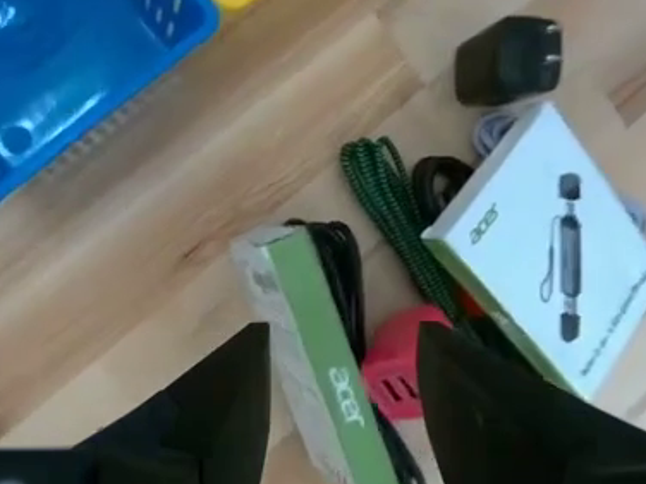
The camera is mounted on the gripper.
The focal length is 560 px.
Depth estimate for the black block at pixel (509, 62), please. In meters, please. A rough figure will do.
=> 0.25 meters.
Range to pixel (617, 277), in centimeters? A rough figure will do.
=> Roughly 27 centimeters.
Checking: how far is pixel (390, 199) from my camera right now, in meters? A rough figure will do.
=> Close to 0.26 meters.
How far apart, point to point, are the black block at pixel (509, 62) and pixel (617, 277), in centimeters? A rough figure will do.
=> Around 12 centimeters, point to point.
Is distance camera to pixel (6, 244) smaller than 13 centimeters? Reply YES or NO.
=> NO
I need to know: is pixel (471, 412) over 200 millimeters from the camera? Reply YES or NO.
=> NO
